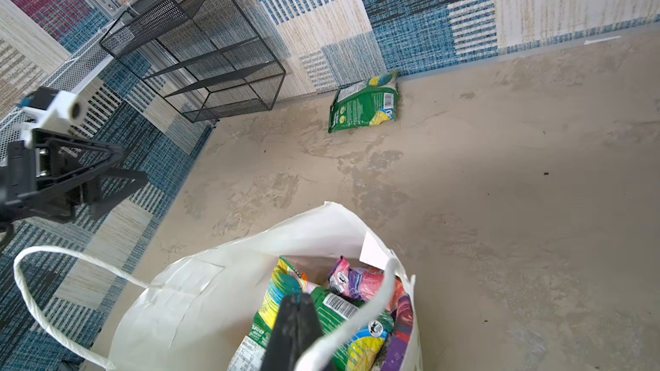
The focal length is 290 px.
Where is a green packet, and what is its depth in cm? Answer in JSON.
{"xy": [363, 105], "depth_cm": 59.0}
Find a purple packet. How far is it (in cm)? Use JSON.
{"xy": [386, 368], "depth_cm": 20.4}
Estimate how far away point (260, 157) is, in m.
0.733
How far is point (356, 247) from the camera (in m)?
0.260
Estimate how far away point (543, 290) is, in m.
0.313
